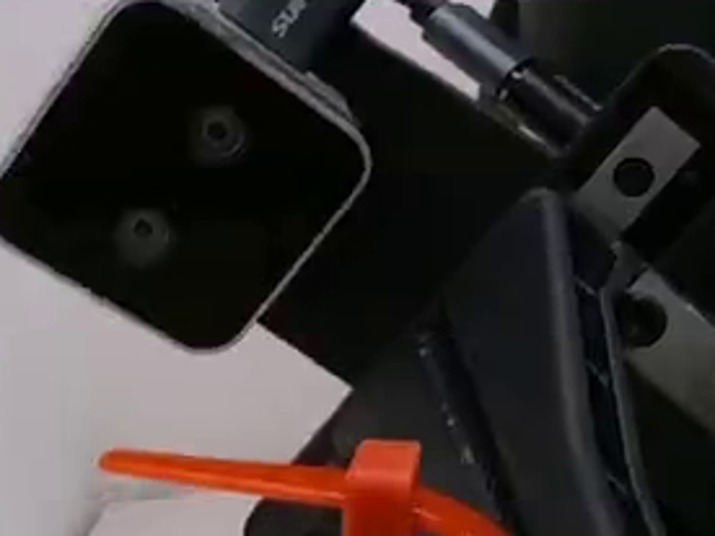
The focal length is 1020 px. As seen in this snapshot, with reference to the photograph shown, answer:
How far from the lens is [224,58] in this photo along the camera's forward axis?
0.458ft

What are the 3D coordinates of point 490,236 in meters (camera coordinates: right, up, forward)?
(0.018, 0.004, 0.138)

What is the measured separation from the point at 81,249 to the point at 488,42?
88 millimetres

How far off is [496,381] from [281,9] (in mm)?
66

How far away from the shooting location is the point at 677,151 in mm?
148

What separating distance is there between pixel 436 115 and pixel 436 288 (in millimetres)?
30

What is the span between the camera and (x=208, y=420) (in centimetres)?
100.3

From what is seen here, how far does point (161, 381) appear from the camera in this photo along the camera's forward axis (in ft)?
3.261

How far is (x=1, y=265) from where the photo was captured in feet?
2.999

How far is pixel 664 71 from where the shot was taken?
147 millimetres

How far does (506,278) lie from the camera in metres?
0.127

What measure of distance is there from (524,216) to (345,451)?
39 mm

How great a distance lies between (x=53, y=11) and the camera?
0.900m

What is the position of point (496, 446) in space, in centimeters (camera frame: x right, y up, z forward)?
(1.5, -1.9, 10.8)

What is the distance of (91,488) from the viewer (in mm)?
1026

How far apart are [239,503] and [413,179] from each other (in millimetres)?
853

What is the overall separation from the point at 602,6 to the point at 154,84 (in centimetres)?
11.3

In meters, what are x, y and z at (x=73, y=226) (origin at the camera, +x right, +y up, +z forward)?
(-0.040, 0.006, 0.145)
